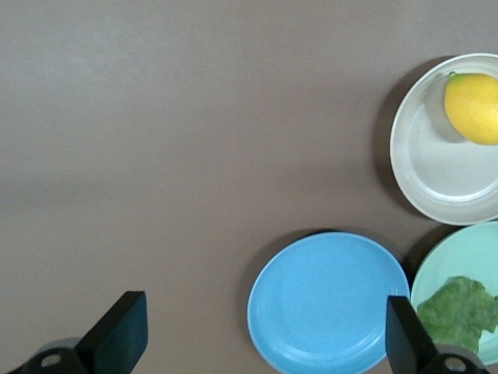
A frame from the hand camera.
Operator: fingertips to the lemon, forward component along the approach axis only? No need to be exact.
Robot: 10 inches
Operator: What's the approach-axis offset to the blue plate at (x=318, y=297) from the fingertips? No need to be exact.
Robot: 13 inches
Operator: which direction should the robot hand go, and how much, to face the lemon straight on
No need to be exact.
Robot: right: 8 inches / up: 4 inches
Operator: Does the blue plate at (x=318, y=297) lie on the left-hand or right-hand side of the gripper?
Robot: right
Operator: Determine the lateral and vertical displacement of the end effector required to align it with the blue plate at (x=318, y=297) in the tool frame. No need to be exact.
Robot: right: 2 inches / down: 5 inches
